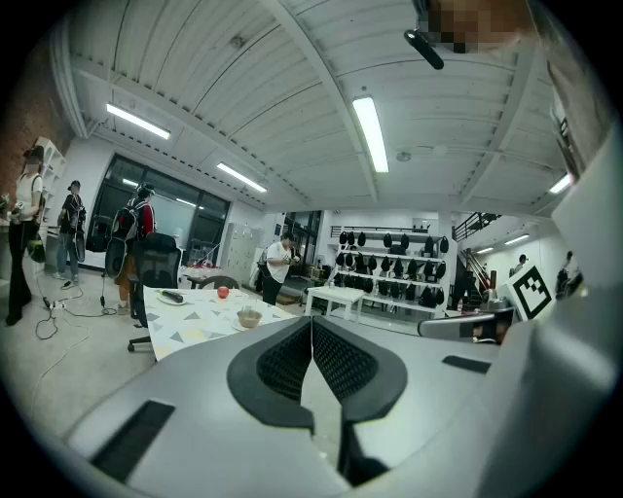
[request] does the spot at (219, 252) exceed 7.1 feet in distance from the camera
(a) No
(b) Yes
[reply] b
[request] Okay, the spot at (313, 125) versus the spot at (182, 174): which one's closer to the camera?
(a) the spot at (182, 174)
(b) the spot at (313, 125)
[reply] b
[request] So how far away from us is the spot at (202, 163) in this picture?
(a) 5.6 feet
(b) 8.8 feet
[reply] b
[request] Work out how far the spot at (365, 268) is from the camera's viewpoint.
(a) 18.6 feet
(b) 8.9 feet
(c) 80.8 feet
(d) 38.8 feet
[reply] b
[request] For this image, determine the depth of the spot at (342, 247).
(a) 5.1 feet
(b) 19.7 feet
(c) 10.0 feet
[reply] c
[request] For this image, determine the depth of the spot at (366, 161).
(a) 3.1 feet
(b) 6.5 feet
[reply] b
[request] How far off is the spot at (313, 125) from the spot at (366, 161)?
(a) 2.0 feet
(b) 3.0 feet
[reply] b
